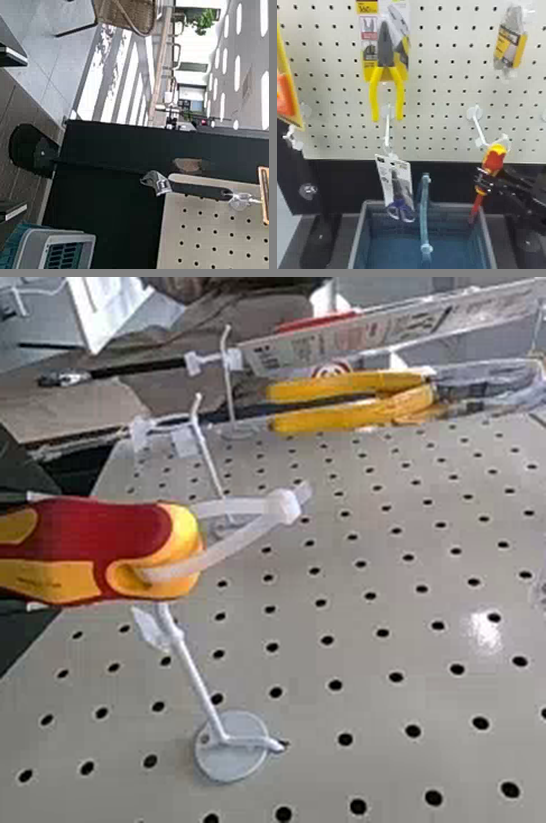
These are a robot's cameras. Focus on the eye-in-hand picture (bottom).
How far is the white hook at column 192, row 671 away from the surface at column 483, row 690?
133 millimeters.
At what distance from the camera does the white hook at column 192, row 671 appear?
184 millimeters.
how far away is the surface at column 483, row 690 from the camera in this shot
225 millimeters.
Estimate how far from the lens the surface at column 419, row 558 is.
305 millimeters.
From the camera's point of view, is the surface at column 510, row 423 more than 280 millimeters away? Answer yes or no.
Yes.
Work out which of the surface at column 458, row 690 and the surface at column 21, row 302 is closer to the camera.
The surface at column 458, row 690.
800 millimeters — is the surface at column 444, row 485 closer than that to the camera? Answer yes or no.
Yes.
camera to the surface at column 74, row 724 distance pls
239 millimeters.
